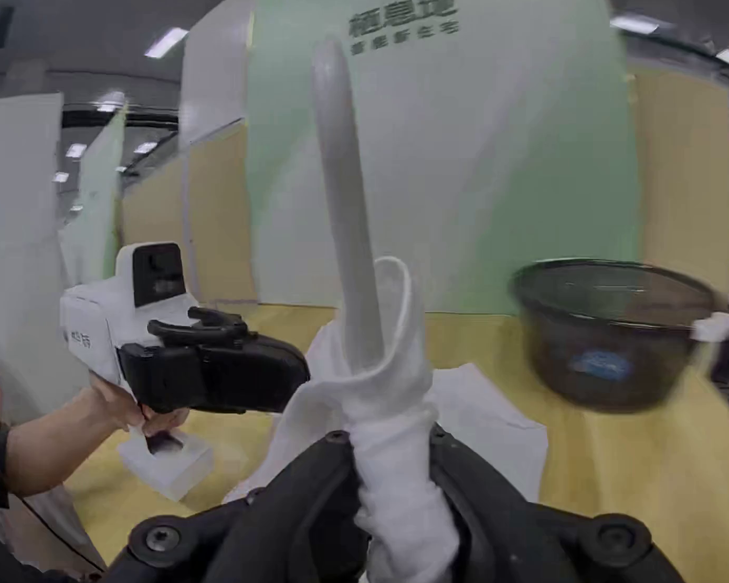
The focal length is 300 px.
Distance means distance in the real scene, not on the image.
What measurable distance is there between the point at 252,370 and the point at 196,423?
1.267 feet

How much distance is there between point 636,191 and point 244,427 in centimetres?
90.4

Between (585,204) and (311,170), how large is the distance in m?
0.725

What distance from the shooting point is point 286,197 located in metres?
0.874

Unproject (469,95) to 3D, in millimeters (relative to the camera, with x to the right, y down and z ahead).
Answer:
(240, -468, 579)

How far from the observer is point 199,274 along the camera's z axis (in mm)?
1183

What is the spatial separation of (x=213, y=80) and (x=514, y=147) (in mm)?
1158

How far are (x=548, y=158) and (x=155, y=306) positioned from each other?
0.730 meters

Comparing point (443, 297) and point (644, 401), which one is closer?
point (644, 401)

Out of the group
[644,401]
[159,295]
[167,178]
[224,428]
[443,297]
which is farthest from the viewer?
[167,178]

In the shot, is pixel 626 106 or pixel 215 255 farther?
pixel 215 255

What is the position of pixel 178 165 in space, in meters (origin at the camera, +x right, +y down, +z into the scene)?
(-0.843, -0.559, 1.105)

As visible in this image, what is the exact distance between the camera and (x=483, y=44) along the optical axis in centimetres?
52.1

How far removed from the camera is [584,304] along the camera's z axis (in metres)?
0.474

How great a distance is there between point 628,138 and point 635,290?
35.7cm

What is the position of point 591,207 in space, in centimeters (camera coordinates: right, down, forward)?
(50.6, -19.3, 52.3)

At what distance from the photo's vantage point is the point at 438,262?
724 mm

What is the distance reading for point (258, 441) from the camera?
36.6 centimetres

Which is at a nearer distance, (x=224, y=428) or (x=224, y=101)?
(x=224, y=428)

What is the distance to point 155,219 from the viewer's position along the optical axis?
1287 millimetres

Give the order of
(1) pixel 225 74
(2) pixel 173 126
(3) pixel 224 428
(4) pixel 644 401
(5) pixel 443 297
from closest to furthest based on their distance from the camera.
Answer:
(4) pixel 644 401
(3) pixel 224 428
(5) pixel 443 297
(1) pixel 225 74
(2) pixel 173 126

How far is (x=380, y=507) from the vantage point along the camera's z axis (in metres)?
0.073

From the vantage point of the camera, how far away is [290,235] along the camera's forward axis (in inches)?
35.57
